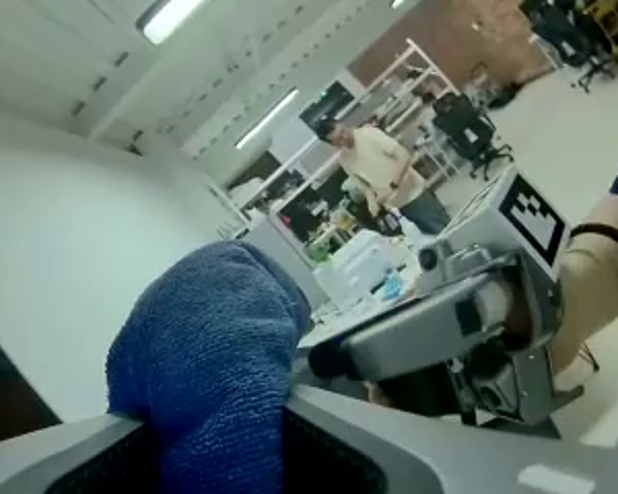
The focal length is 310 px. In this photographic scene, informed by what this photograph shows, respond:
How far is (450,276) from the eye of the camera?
0.24m

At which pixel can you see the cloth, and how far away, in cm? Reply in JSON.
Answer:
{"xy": [211, 425], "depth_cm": 8.2}

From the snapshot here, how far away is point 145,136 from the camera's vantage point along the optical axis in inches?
102.46

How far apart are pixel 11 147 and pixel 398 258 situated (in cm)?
204.1

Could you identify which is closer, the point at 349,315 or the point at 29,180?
the point at 29,180

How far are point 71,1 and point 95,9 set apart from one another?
0.569 feet

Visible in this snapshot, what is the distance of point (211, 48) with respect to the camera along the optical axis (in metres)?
2.34

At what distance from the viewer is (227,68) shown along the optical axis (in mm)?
2915

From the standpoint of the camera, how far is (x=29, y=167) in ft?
3.06

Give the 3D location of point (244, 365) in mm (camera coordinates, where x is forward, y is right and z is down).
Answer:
(92, -19, 37)

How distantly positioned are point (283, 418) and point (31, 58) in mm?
1872

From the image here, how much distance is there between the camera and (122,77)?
5.300ft

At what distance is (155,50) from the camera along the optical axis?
161.2 centimetres

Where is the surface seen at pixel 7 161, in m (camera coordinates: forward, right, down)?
(0.812, -1.152, -0.354)

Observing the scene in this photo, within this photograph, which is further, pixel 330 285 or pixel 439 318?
pixel 330 285

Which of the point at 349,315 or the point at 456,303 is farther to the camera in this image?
the point at 349,315

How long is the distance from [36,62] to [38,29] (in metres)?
0.20

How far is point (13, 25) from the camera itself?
29.83 inches
